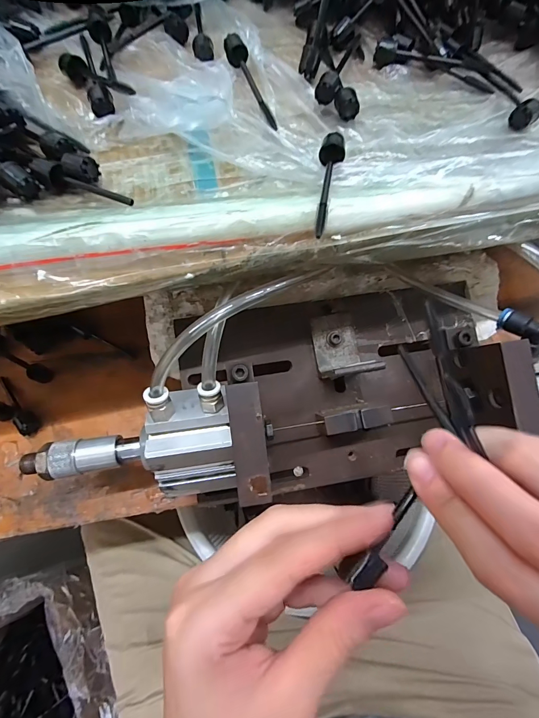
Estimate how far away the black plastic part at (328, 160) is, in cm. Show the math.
Opposite edges: (328, 133), (321, 236)
Real size: about 5.8 cm
Apparent size = sqrt((328 - 321)^2 + (236 - 133)^2) = 103 px
Focal length: about 340 px
Depth = focal length * real size / apparent size = 340 * 5.8 / 103 = 19.1 cm
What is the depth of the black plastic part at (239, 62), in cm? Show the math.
Opposite edges: (233, 32), (271, 128)
Real size: about 7.1 cm
Apparent size = sqrt((271 - 233)^2 + (128 - 32)^2) = 103 px
Depth = focal length * real size / apparent size = 340 * 7.1 / 103 = 23.4 cm
